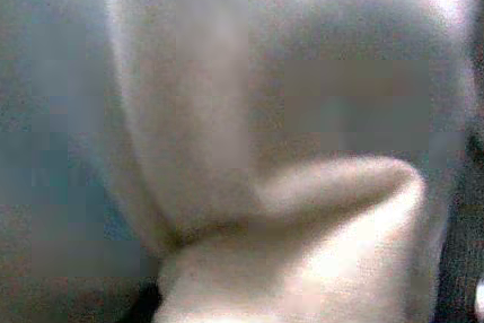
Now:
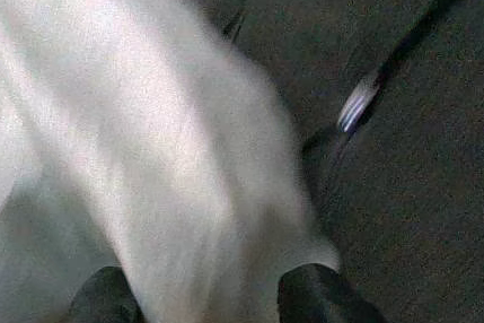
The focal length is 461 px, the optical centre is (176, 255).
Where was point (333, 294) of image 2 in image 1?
on the gripper
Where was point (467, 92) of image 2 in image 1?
out of view
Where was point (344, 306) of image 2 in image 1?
on the gripper
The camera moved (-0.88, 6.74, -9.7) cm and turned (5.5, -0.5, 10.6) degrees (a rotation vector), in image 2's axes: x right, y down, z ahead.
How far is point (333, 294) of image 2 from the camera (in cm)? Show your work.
Same point in image 1: it moves with the camera, so can't triangulate
Depth ≈ 8.0 cm
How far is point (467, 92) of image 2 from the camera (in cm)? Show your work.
Same point in image 1: out of view, so can't triangulate
Depth ≈ 13.9 cm
